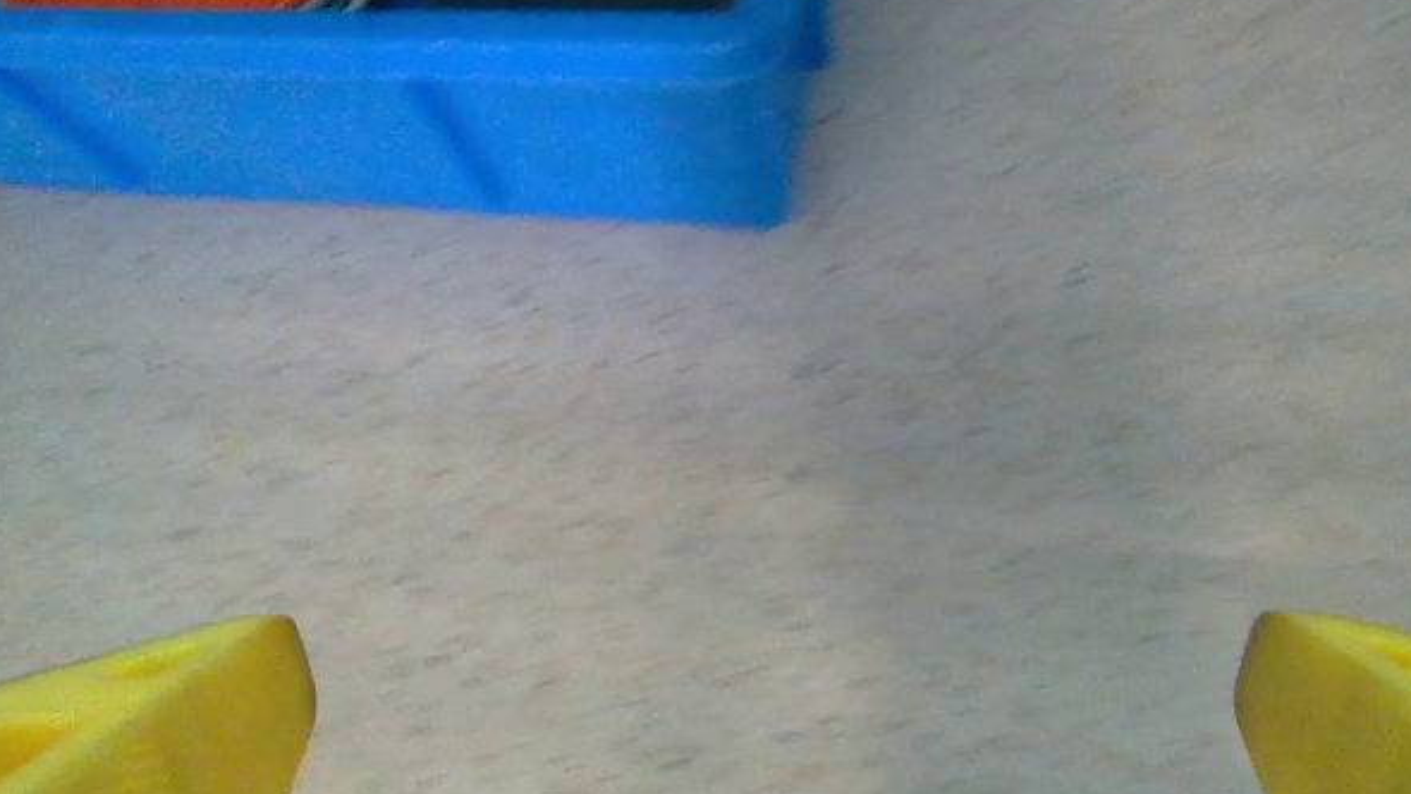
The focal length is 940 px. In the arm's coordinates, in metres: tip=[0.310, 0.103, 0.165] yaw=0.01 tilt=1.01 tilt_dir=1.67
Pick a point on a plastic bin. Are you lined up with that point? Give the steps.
Plastic bin: pixel (539, 115)
Going straight down, the gripper lands at: (862, 791)
Error right in the image ≈ -0.075 m
Error up in the image ≈ 0.164 m
Image right, in the arm's axes = (cos(yaw), sin(yaw)) = (cos(0.01), sin(0.01)) = (1.000, 0.010)
Image up, in the arm's axes = (-sin(yaw), cos(yaw)) = (-0.010, 1.000)
Move = error right × image right + error up × image up = -0.075 × (1.000, 0.010) + 0.164 × (-0.010, 1.000) = (-0.077, 0.163) m
Goal = tip + move = (0.310, 0.103) + (-0.077, 0.163) = (0.233, 0.266) m
Length of the move = √((-0.077)² + 0.163²) = 0.180 m
Lined up (within 0.02 m)? 0.180 ≥ 0.02, so no
